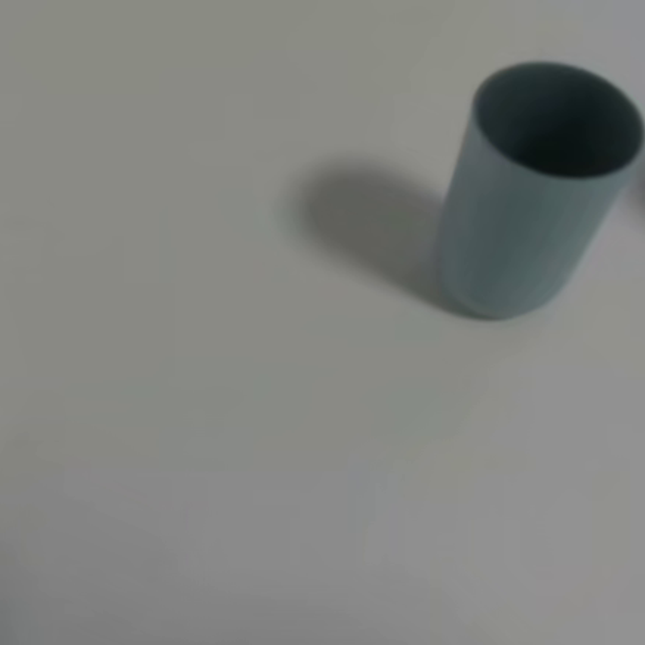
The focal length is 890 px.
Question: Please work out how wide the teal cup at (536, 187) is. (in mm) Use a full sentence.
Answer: The real-world width of the teal cup at (536, 187) is close to 58 mm.

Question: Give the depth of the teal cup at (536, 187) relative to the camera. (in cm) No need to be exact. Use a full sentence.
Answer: The teal cup at (536, 187) has a depth from the camera of 32 cm.

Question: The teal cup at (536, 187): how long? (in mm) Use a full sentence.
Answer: Tip to tip, the teal cup at (536, 187) measures about 104 mm.

